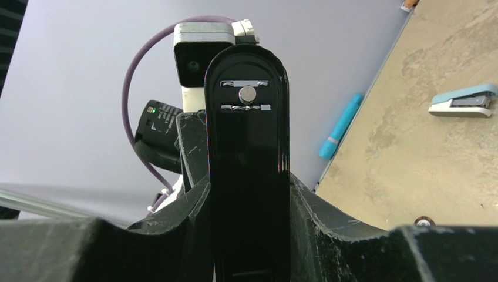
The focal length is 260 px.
- fingertip plane to the chrome rivet at (248, 93): 1.0 centimeters
